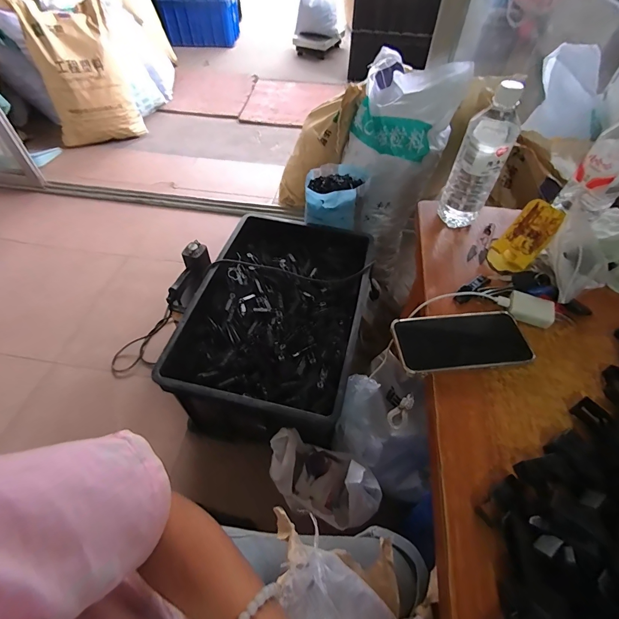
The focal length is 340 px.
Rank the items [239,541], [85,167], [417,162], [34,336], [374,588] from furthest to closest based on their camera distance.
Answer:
[85,167], [34,336], [417,162], [239,541], [374,588]

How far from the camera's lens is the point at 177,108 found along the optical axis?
237.5 centimetres

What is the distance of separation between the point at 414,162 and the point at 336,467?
897 millimetres

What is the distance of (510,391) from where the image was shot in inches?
16.25

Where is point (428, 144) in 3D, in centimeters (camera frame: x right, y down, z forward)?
(35.8, -49.5, 102.7)

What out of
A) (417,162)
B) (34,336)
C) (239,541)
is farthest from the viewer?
(34,336)

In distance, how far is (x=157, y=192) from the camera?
5.540 feet

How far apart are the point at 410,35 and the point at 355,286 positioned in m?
2.17

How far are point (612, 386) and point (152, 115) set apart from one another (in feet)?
8.97

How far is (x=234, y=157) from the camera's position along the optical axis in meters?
2.03

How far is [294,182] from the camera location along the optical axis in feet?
4.77

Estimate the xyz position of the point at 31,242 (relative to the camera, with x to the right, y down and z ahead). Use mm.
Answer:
(-1215, -293, 1495)

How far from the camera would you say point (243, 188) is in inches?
71.38

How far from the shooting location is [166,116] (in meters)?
2.31

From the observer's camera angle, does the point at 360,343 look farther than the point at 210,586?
Yes

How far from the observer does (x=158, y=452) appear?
1.00 m

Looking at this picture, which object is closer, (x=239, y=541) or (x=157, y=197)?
(x=239, y=541)

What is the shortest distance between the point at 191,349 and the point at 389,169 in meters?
0.81

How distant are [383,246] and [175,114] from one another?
1.92m

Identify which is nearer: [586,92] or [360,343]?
[360,343]

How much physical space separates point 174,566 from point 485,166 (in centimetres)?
59.9

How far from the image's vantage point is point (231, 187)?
182.5 cm

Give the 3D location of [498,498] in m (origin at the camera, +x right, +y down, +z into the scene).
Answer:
(0.181, 0.181, 0.327)
